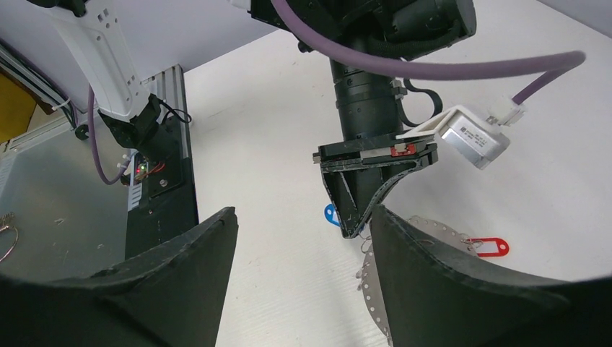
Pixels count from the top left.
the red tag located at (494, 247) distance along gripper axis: 3 inches.
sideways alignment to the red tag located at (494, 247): Right by 9 inches.
